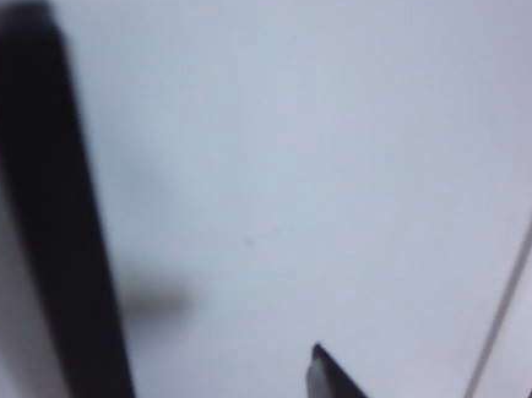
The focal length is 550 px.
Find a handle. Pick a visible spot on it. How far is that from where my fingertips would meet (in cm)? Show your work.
Where the fingertips would meet: pixel (135, 367), depth ≈ 9.5 cm
Handle: pixel (49, 216), depth ≈ 11.0 cm
Ahead = object depth - fingertip depth = 11.0 - 9.5 = 1.5 cm
Right of the fingertips ≈ -1.8 cm
Down from the fingertips ≈ -2.4 cm
Straight-line distance = √(ahead² + right² + down²) = √(1.5² + (-1.8)² + (-2.4)²) = 3.4 cm
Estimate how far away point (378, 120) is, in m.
0.104
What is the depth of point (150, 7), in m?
0.088
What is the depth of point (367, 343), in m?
0.142
